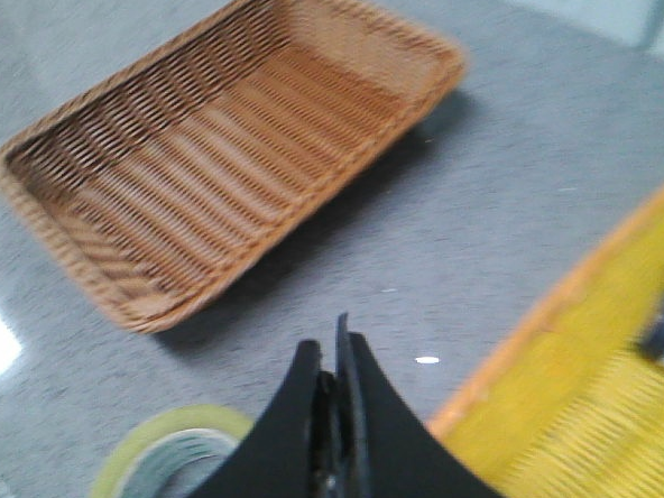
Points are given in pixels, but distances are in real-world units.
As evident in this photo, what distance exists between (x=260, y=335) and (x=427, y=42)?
0.280 metres

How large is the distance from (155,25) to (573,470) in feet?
1.984

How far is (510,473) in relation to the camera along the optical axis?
32.8cm

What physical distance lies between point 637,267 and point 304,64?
360 millimetres

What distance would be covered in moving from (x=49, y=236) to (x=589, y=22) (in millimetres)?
537

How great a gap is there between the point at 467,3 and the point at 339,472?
61.2 centimetres

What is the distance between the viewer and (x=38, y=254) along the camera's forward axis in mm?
459

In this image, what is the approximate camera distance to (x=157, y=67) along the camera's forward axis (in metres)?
0.501

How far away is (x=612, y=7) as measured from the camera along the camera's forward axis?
532mm

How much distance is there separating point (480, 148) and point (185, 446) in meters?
0.339

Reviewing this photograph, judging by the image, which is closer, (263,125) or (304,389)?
(304,389)

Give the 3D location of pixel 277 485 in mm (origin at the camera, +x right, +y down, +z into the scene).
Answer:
(-6, 28, 67)

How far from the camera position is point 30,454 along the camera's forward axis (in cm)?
37.0

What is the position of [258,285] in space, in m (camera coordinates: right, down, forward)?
(-0.057, 0.028, 0.428)

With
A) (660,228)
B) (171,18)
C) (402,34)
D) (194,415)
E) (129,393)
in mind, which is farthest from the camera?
(171,18)

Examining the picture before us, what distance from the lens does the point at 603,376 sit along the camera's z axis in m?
0.362

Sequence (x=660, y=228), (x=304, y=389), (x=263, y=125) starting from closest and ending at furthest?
(x=304, y=389) < (x=660, y=228) < (x=263, y=125)

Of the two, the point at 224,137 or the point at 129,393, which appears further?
the point at 224,137

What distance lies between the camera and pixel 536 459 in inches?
13.18

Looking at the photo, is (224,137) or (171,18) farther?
(171,18)

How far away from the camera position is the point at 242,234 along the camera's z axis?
17.46 inches

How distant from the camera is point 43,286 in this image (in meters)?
0.441

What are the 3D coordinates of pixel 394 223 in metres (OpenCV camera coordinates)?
(0.051, -0.021, 0.453)
